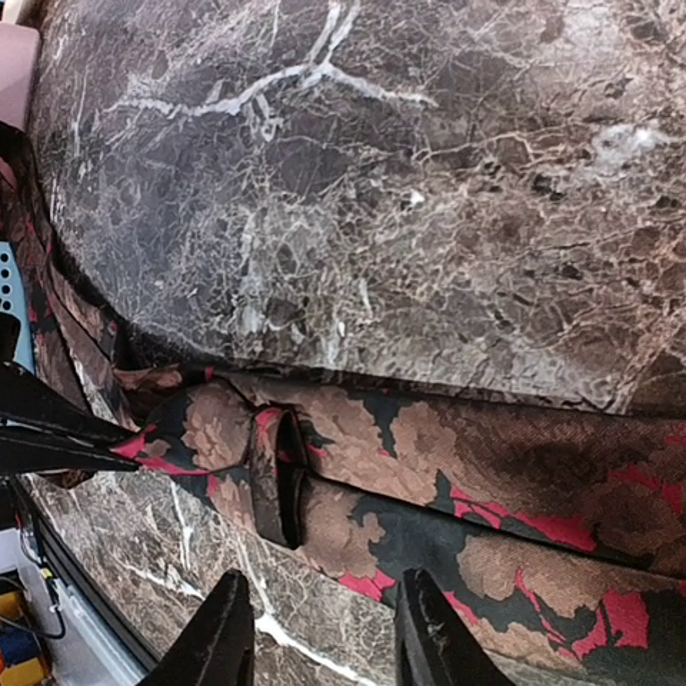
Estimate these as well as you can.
The lateral shift required before the jaws line up with the fabric at [613, 549] is 65 millimeters right.
In the tool frame, the fabric at [613, 549]'s up/down displacement from the approach line is 7 millimeters up.
